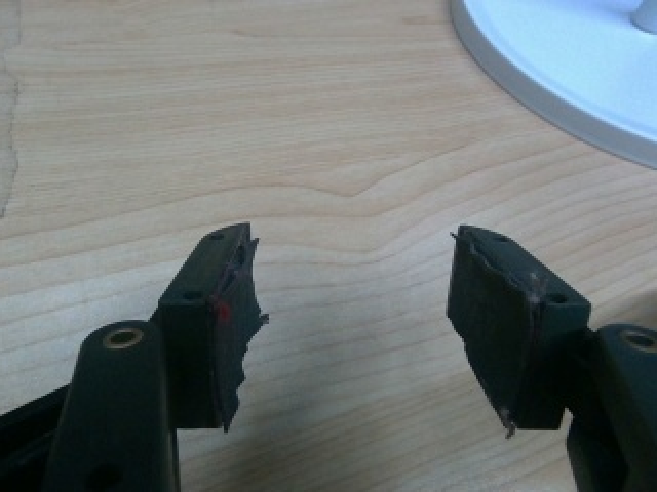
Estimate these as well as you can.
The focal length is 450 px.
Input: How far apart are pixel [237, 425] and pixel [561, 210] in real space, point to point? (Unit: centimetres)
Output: Approximately 14.4 cm.
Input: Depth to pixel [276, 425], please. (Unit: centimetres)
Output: Approximately 11.9 cm.
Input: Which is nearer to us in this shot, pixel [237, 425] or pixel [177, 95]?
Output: Pixel [237, 425].
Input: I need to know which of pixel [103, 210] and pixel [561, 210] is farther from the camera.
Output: Pixel [561, 210].
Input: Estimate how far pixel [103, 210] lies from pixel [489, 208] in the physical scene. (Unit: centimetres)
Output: Approximately 14.0 cm.
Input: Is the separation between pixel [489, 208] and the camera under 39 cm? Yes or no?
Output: Yes.
